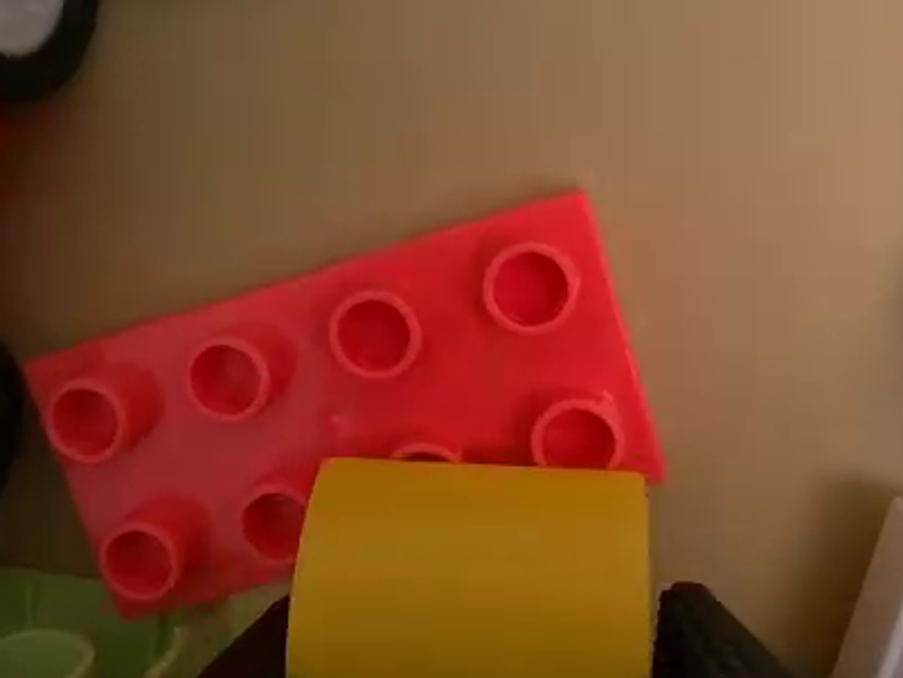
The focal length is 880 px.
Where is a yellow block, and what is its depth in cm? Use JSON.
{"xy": [471, 618], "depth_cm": 7.7}
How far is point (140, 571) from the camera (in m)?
0.096
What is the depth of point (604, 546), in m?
0.081
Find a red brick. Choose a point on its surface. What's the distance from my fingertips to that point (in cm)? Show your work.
Where the fingertips would meet: pixel (492, 640), depth ≈ 9.5 cm
Red brick: pixel (372, 332), depth ≈ 9.0 cm
Ahead = object depth − fingertip depth = 9.0 − 9.5 = -0.5 cm
Right of the fingertips ≈ -1.2 cm
Down from the fingertips ≈ -3.3 cm
Total distance = √(ahead² + right² + down²) = √((-0.5)² + (-1.2)² + (-3.3)²) = 3.5 cm
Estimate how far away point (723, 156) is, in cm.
9.6
